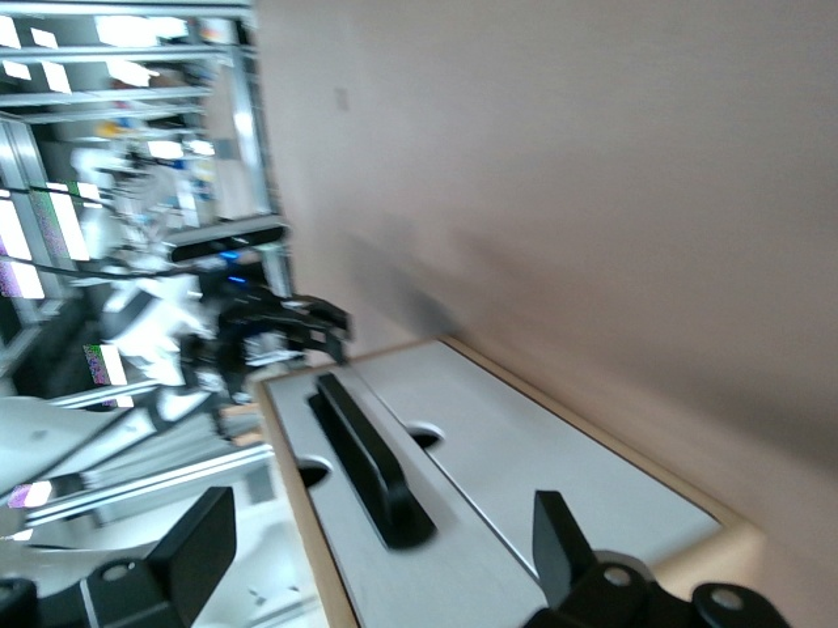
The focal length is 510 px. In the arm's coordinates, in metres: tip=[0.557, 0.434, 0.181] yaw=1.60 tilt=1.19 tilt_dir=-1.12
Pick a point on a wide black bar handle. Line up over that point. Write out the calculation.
Wide black bar handle: at (400, 517)
Spot straight below the gripper: (761, 364)
Gap right in the image ≈ -0.061 m
Gap up in the image ≈ -0.089 m
Image right, in the arm's axes = (cos(yaw), sin(yaw)) = (cos(1.60), sin(1.60)) = (-0.029, 1.000)
Image up, in the arm's axes = (-sin(yaw), cos(yaw)) = (-1.000, -0.029)
Move = gap right * image right + gap up * image up = -0.061 * (-0.029, 1.000) + (-0.089) * (-1.000, -0.029) = (0.091, -0.058) m
New position = tip + move = (0.557, 0.434) + (0.091, -0.058) = (0.648, 0.376) m
Distance to move = sqrt(0.091^2 + (-0.058)^2) = 0.108 m
Lined up already (within 0.02 m)? 0.108 >= 0.02, so no
